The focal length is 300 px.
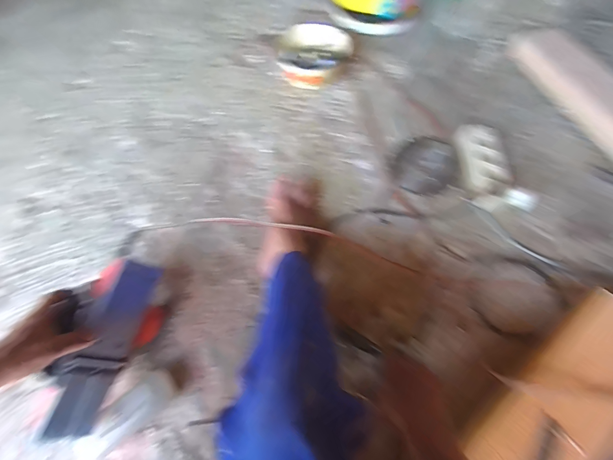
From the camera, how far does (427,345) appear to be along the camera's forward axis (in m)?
0.559

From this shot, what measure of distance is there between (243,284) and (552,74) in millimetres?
978

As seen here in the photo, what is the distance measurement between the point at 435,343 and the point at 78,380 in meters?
0.594

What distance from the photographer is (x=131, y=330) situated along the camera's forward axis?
0.529 meters

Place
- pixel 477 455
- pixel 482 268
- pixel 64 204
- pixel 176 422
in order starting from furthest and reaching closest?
pixel 64 204 > pixel 482 268 > pixel 176 422 > pixel 477 455

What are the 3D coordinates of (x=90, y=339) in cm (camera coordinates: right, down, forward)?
(-33.1, 16.8, 46.4)

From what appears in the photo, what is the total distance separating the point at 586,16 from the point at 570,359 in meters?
1.136

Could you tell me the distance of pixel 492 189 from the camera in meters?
0.648

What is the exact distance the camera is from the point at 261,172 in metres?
0.786

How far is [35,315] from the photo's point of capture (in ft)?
1.443

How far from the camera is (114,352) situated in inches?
19.86

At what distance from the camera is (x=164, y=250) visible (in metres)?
0.689

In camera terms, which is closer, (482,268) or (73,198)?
(482,268)

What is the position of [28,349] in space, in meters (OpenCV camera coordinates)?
(-0.372, 0.160, 0.406)

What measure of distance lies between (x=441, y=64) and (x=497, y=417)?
876 mm

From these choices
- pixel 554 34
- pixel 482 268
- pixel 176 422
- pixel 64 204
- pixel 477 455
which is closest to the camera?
pixel 477 455

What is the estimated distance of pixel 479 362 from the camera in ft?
1.734

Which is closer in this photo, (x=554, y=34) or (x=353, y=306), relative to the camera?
(x=353, y=306)

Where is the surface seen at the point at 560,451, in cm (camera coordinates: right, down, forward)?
(35.9, 31.3, 42.8)

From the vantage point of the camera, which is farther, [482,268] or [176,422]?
[482,268]

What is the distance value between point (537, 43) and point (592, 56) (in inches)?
5.44

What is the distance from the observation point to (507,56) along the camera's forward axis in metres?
0.867

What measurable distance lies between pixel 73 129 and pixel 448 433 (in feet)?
3.592
